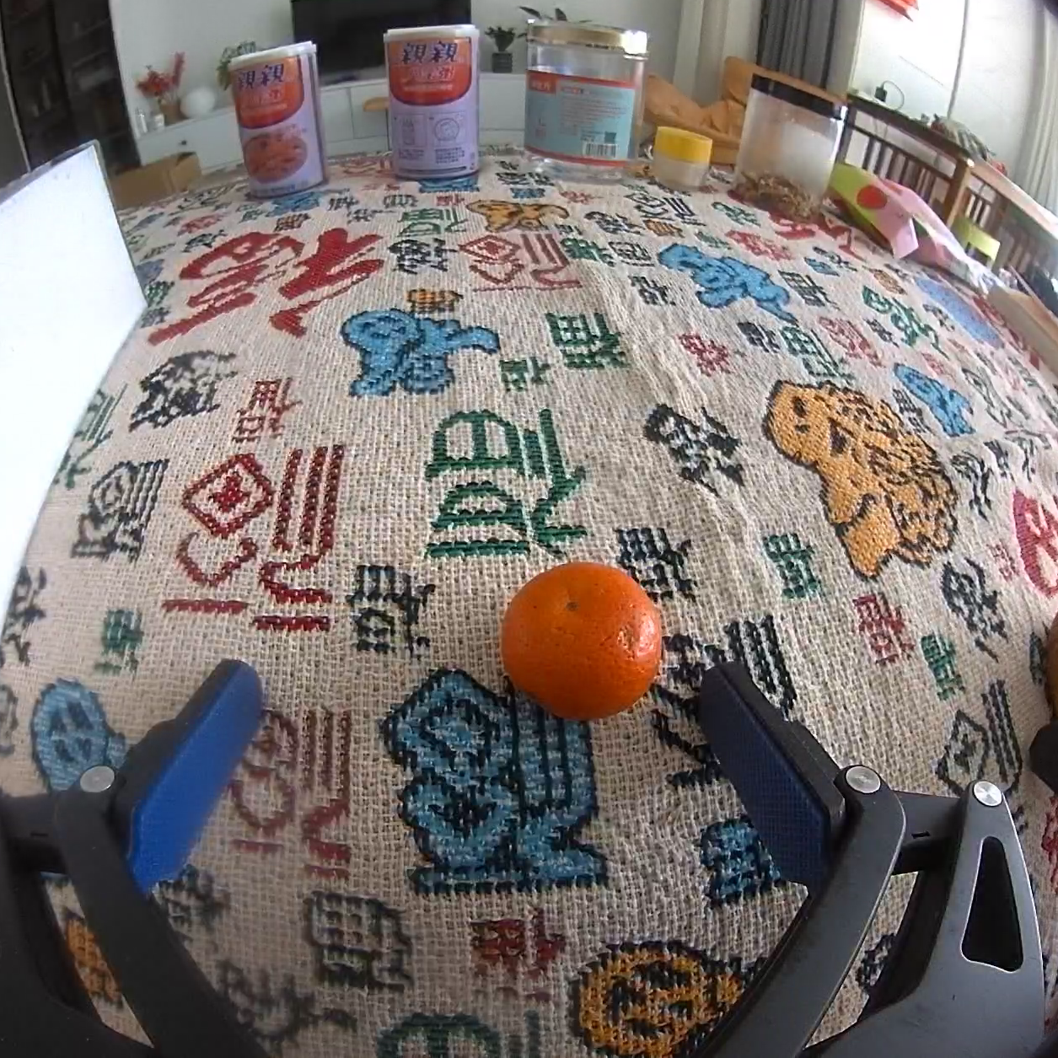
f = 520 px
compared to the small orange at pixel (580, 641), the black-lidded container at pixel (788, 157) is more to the right in this shot.
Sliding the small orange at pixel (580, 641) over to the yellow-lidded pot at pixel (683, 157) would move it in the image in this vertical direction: up.
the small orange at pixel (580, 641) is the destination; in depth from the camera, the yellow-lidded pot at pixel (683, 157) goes closer
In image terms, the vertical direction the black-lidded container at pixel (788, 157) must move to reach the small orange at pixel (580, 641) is down.
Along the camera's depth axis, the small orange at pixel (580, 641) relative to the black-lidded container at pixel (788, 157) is closer.
